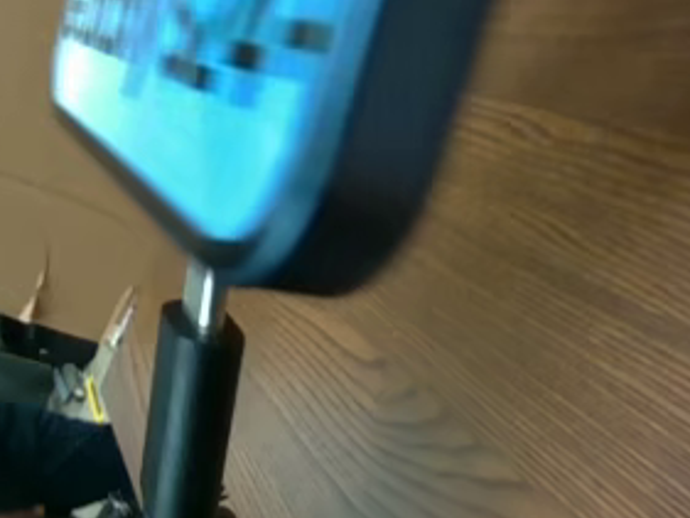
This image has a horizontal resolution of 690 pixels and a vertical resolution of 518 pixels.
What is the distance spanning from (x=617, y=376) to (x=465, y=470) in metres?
0.093

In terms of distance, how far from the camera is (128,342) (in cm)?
89.5

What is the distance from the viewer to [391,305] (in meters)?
0.503

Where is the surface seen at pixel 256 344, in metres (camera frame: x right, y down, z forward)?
(-0.071, 0.068, 0.629)

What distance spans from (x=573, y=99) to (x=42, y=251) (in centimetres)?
61.4

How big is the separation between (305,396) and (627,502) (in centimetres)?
25.2

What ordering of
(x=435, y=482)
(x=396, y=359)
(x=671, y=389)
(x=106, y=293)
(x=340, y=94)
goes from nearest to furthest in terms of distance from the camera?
1. (x=340, y=94)
2. (x=671, y=389)
3. (x=435, y=482)
4. (x=396, y=359)
5. (x=106, y=293)

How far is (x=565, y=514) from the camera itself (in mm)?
357

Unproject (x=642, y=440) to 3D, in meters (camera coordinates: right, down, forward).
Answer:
(0.113, 0.071, 0.341)

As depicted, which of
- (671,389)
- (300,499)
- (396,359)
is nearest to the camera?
(671,389)

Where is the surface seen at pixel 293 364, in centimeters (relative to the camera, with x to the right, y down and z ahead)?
(-3.9, 7.5, 57.4)

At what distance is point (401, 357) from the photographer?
47.8 cm

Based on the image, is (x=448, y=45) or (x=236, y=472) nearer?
(x=448, y=45)

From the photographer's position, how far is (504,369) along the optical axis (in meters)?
0.411

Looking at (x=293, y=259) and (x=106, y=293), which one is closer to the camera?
(x=293, y=259)

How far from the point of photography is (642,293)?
14.27 inches

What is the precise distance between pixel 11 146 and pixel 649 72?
625 mm

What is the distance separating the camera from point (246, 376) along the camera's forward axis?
624 mm

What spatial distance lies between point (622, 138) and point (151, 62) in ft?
1.198

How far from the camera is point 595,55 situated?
0.428 meters

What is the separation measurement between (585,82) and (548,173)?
49 mm

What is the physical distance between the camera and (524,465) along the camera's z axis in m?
0.383

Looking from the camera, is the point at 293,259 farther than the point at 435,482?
No
